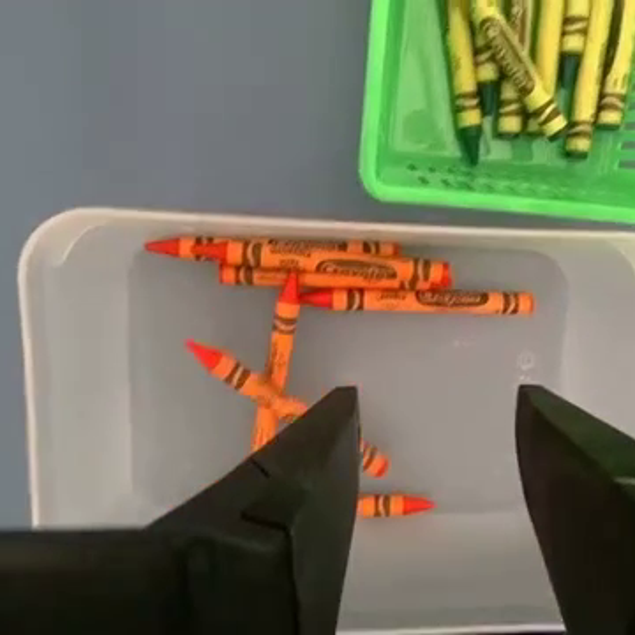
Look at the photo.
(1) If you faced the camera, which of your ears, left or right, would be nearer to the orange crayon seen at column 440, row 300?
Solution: Left.
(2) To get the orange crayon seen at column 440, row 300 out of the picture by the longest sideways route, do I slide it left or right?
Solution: Left.
